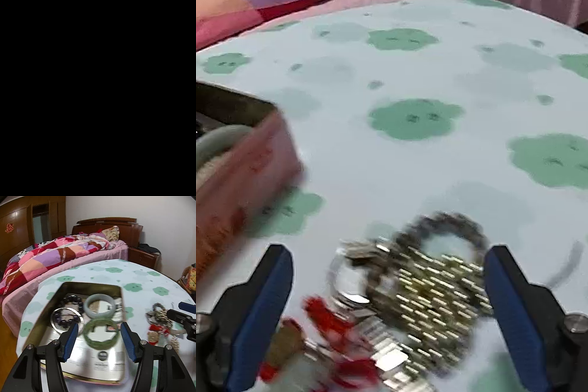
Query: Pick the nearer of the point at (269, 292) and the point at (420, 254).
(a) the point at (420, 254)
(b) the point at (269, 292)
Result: b
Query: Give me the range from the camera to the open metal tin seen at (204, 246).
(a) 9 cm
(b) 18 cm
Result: b
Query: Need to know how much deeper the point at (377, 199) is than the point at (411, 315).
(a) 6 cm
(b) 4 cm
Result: a
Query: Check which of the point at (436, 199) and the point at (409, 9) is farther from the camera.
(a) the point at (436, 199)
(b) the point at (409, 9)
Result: b
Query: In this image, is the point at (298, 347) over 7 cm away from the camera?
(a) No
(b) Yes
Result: b
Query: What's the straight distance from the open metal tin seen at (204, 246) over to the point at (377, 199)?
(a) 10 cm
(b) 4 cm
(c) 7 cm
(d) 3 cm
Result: a
